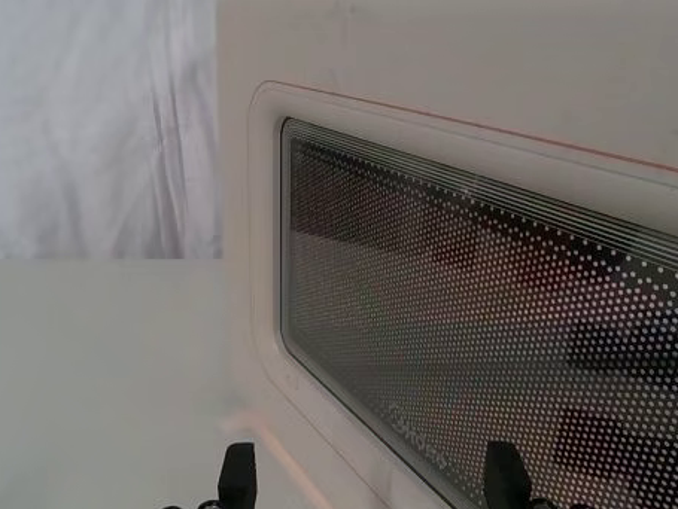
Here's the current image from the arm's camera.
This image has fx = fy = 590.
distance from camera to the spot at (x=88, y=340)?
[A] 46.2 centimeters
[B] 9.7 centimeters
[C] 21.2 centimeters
A
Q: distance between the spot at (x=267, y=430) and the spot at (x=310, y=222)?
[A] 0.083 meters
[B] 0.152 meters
B
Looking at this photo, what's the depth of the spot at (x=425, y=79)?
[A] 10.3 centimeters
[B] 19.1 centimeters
B
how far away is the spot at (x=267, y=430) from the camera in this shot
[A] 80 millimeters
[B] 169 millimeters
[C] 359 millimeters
C
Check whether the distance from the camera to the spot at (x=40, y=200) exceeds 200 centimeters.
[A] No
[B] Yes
A
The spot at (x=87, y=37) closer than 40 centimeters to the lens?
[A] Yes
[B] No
B
